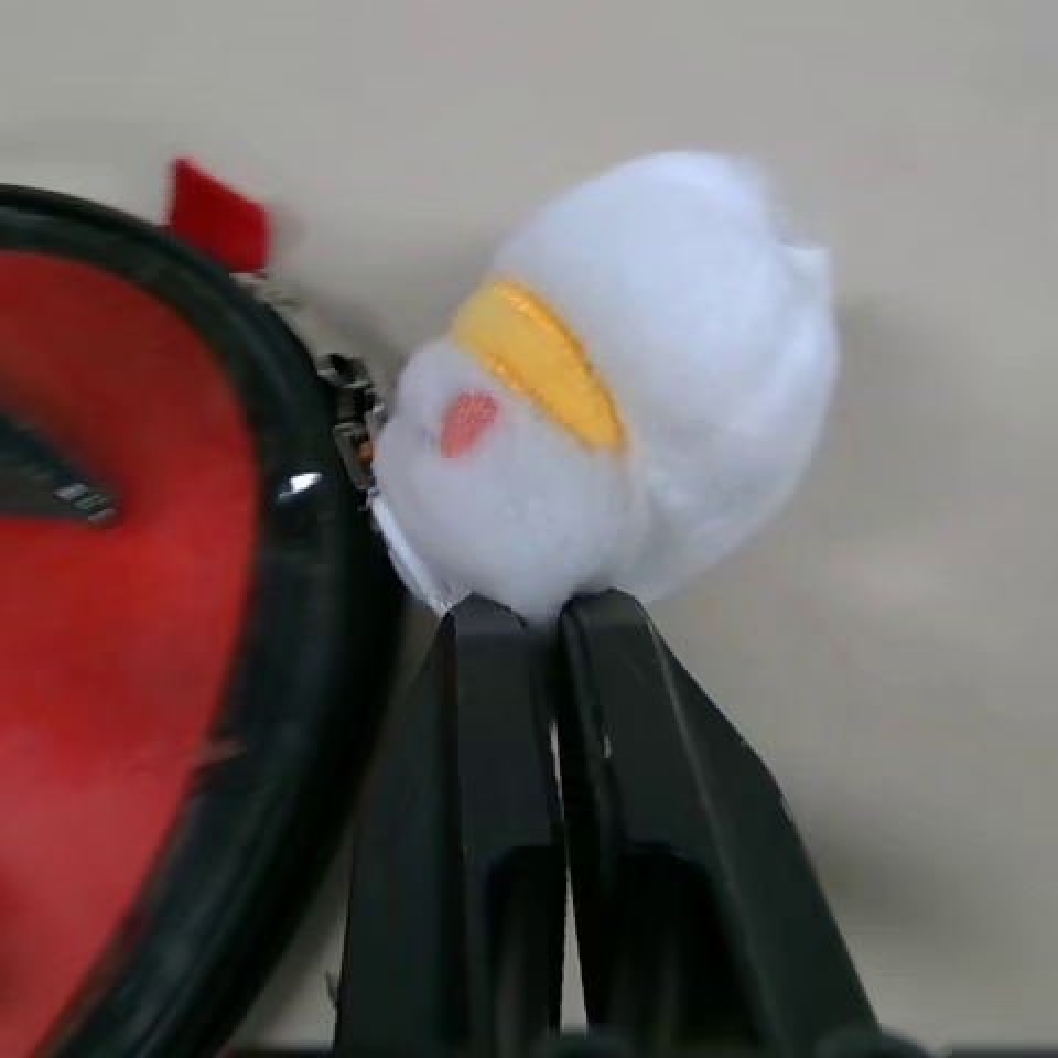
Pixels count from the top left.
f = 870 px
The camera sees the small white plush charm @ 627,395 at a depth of 9 cm.
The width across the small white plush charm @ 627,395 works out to 6 cm.
